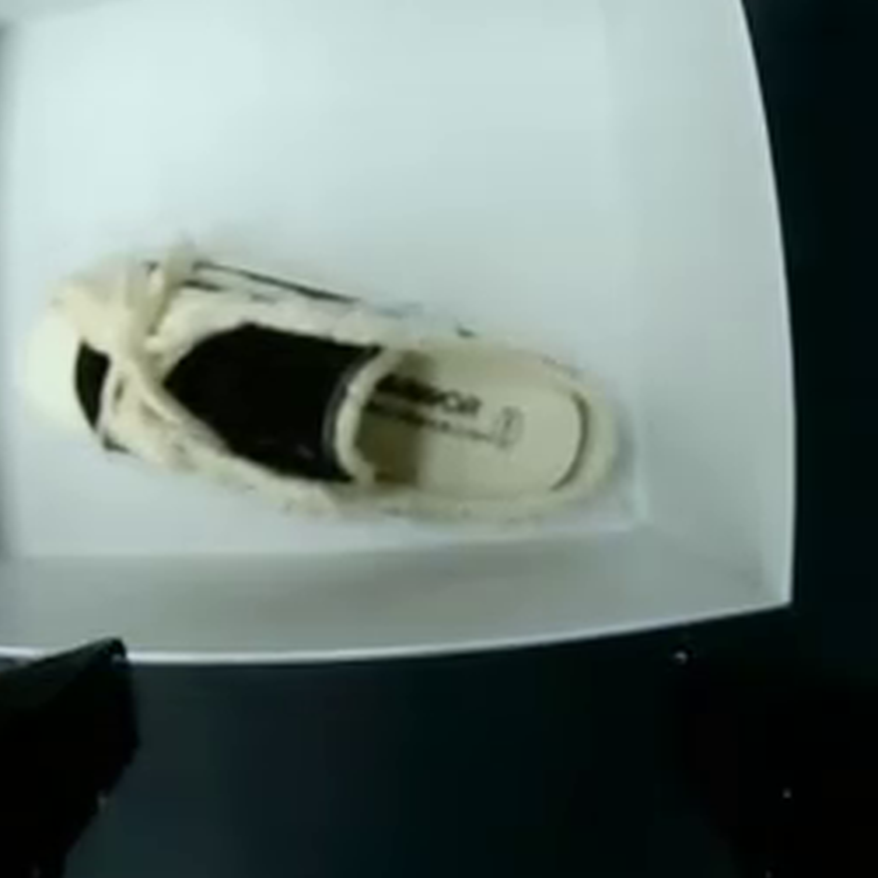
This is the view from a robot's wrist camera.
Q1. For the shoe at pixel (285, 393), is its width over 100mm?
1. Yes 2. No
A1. 2

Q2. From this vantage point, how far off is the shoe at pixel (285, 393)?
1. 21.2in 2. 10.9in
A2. 2

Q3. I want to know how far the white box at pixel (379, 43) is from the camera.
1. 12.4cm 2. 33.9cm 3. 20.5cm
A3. 2

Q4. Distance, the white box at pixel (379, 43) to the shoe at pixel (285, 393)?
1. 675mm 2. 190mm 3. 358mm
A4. 2

